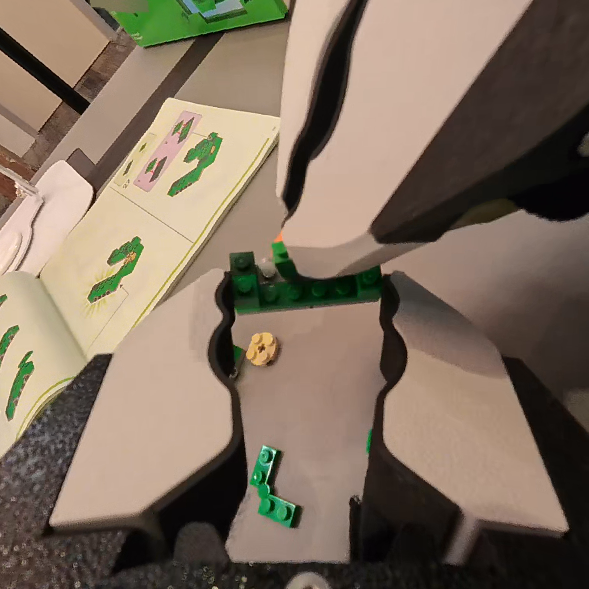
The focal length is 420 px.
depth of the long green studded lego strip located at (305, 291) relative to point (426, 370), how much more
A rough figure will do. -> 5 centimeters
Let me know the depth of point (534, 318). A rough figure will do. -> 14 centimeters
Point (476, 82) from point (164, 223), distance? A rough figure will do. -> 28 centimeters
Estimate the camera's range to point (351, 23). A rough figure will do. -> 8 centimeters
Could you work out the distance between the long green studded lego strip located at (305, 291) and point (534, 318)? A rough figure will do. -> 8 centimeters
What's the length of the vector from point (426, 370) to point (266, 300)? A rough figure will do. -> 6 centimeters
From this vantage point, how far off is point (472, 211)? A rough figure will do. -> 9 centimeters
